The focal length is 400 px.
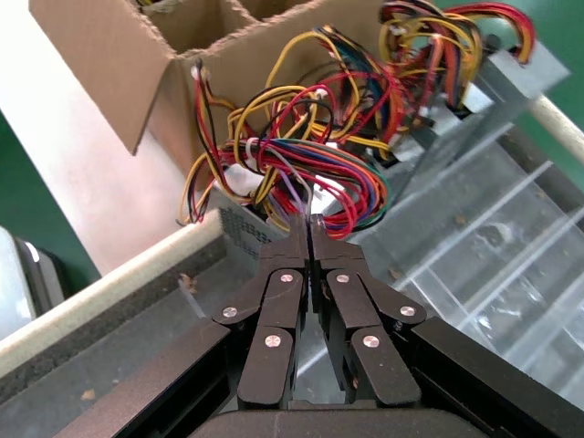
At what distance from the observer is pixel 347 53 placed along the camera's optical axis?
1.162 feet

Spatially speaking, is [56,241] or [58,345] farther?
[56,241]

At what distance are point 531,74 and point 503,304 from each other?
29.0 cm

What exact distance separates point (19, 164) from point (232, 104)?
135.0cm

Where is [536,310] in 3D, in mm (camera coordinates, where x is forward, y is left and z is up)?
(539, -327, -123)

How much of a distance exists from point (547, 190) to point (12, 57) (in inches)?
35.68

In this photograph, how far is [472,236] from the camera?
1.854 feet

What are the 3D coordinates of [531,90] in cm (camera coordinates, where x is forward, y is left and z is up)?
(46.9, -27.8, 14.9)

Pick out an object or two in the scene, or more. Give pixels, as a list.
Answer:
- wires [301, 164]

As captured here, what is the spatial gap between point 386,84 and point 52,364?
1.465 ft

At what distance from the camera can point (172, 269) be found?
45.1cm

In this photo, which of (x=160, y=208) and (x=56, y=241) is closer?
(x=160, y=208)

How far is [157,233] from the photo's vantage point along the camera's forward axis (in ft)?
1.973

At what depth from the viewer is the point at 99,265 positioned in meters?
0.574

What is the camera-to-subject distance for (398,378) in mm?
82

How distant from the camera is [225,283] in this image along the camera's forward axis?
496 millimetres

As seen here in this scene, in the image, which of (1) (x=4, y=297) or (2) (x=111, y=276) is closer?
(2) (x=111, y=276)

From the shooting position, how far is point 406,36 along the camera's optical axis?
0.400 metres
